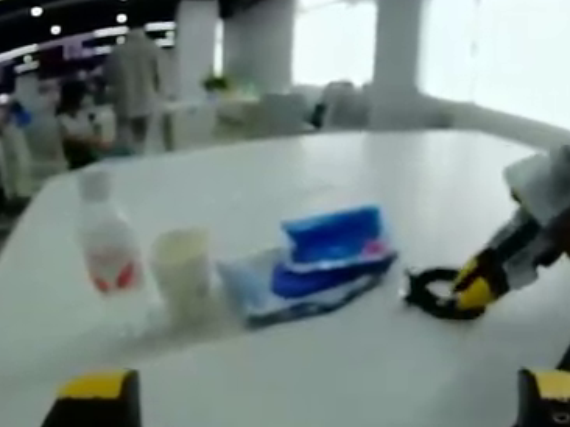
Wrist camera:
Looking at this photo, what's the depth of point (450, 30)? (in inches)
Approx. 93in
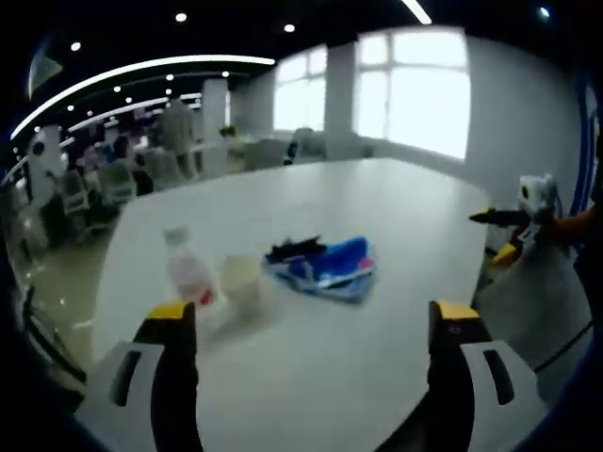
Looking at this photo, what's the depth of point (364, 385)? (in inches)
Approx. 7in
